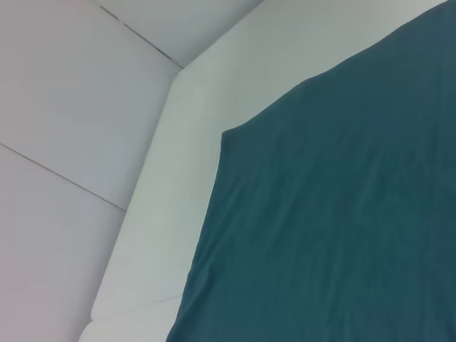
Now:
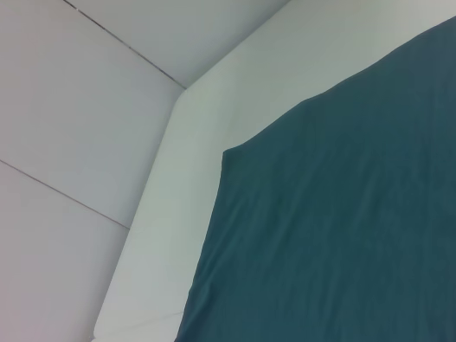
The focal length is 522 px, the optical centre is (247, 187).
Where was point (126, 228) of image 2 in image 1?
[123, 210]
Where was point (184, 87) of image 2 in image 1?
[182, 66]
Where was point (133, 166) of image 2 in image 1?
[130, 148]
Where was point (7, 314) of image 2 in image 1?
[2, 297]
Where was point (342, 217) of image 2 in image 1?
[345, 201]
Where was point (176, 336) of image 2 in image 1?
[175, 320]
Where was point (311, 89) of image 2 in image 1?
[313, 69]
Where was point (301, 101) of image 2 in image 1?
[302, 81]
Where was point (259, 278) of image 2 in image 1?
[259, 262]
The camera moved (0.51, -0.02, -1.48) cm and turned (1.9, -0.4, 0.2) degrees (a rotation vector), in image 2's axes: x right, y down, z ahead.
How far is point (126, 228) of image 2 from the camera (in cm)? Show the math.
Match in image 1: (123, 210)
Lens distortion: small
Without the rotation = (123, 210) rotated by (-1.9, 0.4, -0.2) degrees = (127, 228)
Parallax in x = 127 − 126 = 1 px, too small to triangulate
Estimated depth ≈ 104.3 cm
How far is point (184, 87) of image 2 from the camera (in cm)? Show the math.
Match in image 1: (182, 66)
Lens distortion: small
Without the rotation = (182, 66) rotated by (-1.9, 0.4, -0.2) degrees = (186, 84)
Parallax in y = 84 − 87 = -3 px, too small to triangulate
Estimated depth ≈ 123.9 cm
